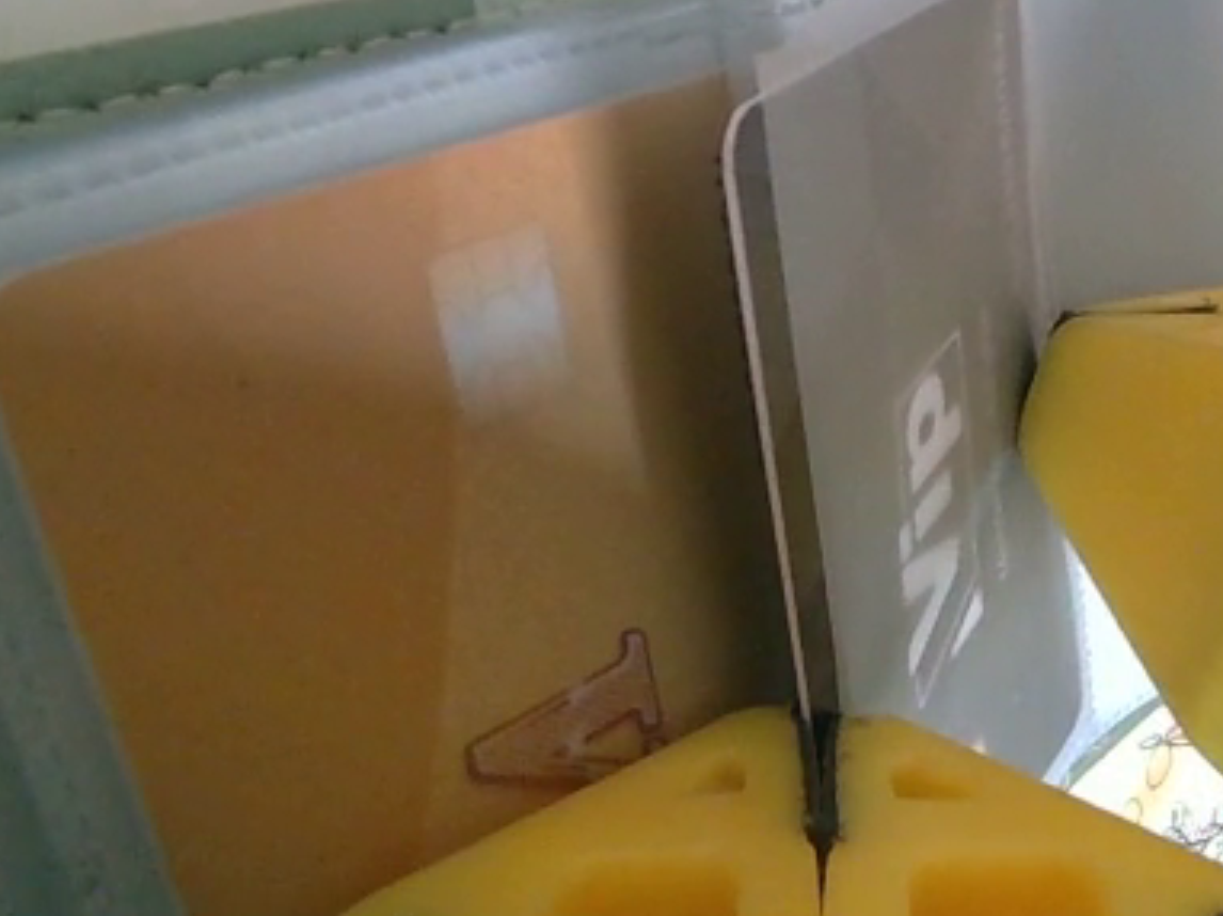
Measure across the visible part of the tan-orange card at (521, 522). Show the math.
Physical size ≈ 4.3 cm
Endpoints: (97, 664), (753, 445)
Size in pixels = √((753 - 97)² + (664 - 445)²) = 692 px
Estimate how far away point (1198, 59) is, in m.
0.130
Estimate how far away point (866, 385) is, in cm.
9.4
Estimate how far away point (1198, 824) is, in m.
0.186
